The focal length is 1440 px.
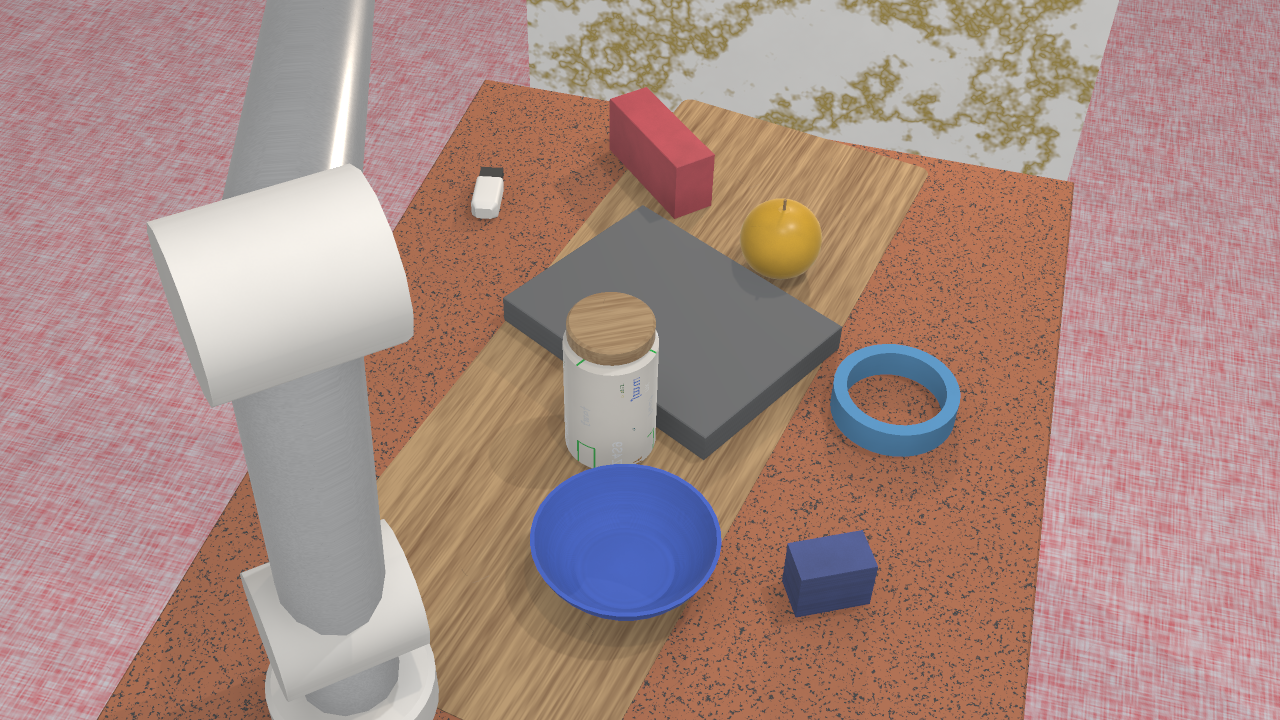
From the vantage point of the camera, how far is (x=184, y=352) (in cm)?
212.8

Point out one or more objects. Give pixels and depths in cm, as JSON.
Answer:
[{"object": "plug", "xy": [488, 193], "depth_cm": 126.7}]

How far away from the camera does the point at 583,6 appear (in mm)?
1523

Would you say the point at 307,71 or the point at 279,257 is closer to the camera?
the point at 279,257

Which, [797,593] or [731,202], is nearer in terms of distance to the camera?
[797,593]

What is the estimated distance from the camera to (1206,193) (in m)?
2.44

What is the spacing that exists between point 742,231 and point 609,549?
0.32m

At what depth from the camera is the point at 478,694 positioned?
933mm

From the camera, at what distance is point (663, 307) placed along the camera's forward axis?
1.16 metres

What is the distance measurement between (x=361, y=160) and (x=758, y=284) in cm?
53.6

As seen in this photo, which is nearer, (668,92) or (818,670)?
(818,670)

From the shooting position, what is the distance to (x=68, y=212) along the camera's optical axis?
92.41 inches

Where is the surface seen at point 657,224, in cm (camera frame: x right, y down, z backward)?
(1.5, -11.5, -122.7)

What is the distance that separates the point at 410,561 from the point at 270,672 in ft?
0.45

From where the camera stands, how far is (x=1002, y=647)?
96.7 centimetres

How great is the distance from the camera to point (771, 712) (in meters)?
0.93

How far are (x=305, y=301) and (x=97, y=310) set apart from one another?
1.75 meters

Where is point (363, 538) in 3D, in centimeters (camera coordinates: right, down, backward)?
(-14.4, 9.3, -75.3)
